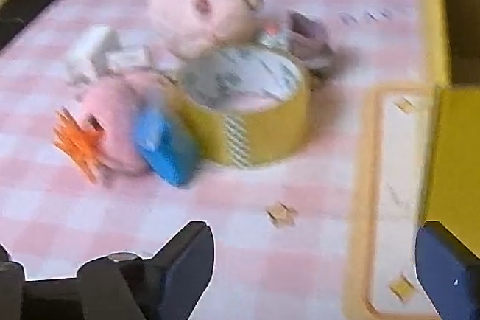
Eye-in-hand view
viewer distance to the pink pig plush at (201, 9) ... 380 mm.
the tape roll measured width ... 80 mm.
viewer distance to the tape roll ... 331 mm.
